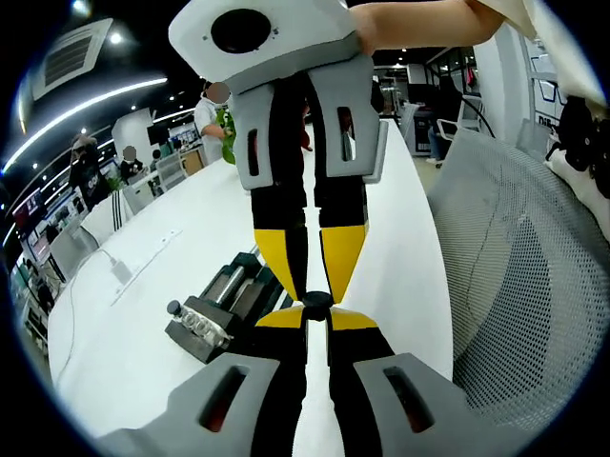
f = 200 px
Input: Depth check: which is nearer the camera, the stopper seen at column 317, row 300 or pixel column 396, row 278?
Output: The stopper seen at column 317, row 300.
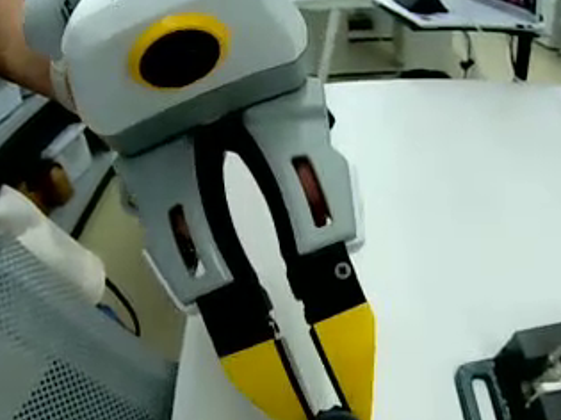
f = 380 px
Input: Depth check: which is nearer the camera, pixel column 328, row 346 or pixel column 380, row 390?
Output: Pixel column 328, row 346.
